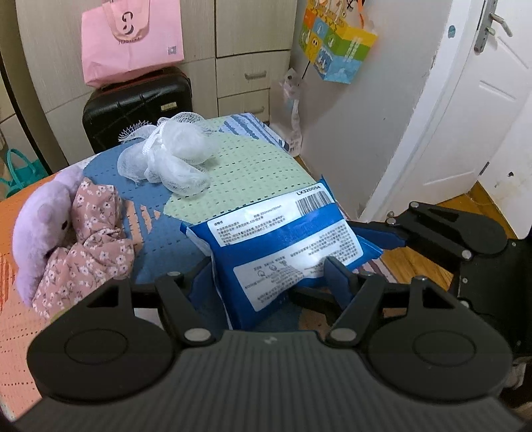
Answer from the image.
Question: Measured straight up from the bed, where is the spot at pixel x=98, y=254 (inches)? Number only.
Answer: 1.3

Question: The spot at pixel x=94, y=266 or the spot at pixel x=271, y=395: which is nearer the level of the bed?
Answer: spot at pixel x=94, y=266

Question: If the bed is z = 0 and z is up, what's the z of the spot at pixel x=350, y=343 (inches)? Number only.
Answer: 3.6

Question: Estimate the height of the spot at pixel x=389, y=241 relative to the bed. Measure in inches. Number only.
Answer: 1.0

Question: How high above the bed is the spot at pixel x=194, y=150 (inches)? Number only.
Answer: 1.5

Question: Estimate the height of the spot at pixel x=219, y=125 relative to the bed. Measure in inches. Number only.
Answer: 0.0

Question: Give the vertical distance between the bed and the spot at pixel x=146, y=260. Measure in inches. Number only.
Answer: 0.0

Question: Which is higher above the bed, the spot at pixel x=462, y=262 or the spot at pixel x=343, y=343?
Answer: spot at pixel x=343, y=343

